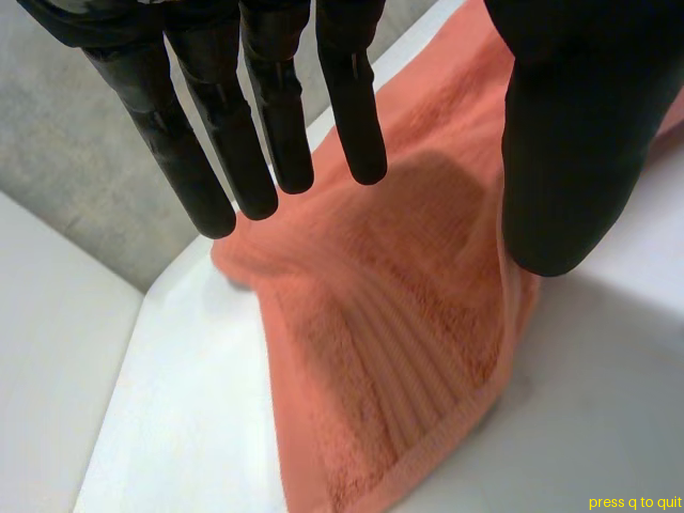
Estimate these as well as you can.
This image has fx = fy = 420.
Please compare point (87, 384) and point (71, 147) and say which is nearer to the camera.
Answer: point (87, 384)
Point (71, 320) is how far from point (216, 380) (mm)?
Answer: 294 millimeters
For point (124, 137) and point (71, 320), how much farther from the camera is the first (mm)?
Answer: 118 millimeters
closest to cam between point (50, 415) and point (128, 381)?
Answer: point (50, 415)
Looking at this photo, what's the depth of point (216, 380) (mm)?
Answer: 262 millimeters
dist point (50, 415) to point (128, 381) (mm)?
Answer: 66 millimeters
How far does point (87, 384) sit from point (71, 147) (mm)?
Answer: 340 millimeters
